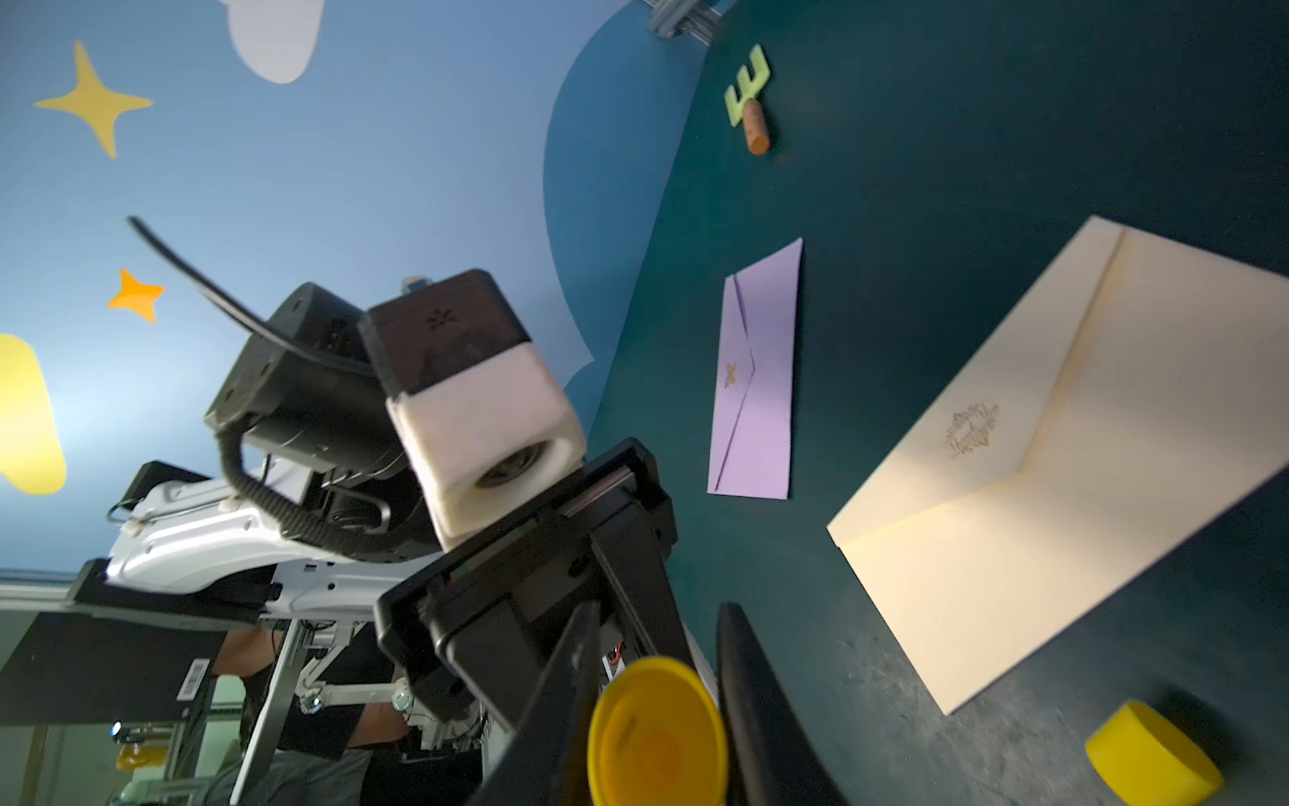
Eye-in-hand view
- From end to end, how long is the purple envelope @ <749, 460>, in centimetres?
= 22.0
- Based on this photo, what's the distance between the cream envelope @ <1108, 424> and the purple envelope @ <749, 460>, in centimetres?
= 24.0
